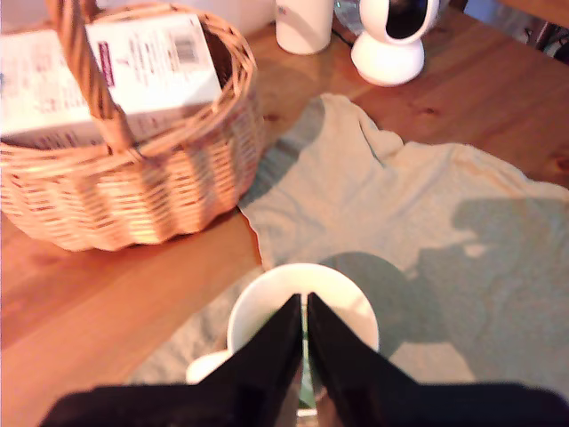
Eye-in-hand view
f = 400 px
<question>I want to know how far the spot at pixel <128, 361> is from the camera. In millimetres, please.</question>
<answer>284</answer>
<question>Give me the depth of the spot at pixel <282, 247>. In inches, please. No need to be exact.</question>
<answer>13</answer>
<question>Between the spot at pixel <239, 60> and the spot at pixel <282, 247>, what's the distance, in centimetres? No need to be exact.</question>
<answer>15</answer>
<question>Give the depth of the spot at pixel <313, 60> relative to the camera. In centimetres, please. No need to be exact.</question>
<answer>49</answer>
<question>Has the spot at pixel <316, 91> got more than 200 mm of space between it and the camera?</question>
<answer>Yep.</answer>
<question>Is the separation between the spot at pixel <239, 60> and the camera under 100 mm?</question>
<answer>Nope.</answer>
